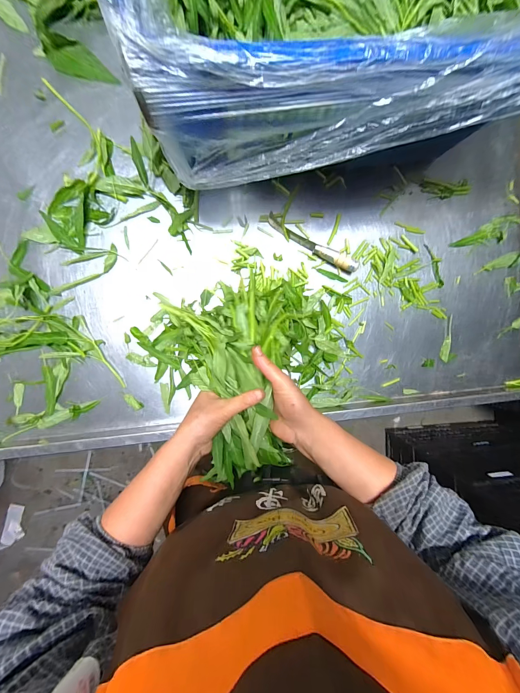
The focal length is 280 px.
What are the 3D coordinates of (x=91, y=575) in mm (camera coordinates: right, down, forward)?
(-167, 228, 275)

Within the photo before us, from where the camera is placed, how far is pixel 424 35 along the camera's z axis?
280mm

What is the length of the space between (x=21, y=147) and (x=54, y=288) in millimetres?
258

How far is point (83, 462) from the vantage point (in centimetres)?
132.1

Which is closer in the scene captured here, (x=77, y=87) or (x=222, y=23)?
(x=222, y=23)

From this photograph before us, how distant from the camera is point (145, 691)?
14.9cm

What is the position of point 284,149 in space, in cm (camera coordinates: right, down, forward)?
(3.3, -26.4, 36.9)

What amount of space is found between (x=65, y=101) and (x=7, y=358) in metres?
0.490

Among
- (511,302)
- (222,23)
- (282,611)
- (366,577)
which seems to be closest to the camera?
(282,611)

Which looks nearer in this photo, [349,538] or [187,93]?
[349,538]

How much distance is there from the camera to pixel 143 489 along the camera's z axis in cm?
33.2

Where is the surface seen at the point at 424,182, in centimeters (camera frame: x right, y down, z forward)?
(35.3, -35.2, 59.2)

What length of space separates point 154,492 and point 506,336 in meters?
0.762

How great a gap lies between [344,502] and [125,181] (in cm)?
62.1

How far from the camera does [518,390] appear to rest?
2.001 ft

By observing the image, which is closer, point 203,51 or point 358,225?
point 203,51

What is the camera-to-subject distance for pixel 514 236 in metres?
0.606

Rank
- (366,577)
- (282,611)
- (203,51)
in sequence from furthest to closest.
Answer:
(203,51)
(366,577)
(282,611)

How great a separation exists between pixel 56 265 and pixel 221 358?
0.394 m

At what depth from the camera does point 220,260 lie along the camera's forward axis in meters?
0.553

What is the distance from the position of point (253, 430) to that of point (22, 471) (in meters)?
1.515

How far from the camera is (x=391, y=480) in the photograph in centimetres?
32.9

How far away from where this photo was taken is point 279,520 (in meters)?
0.254
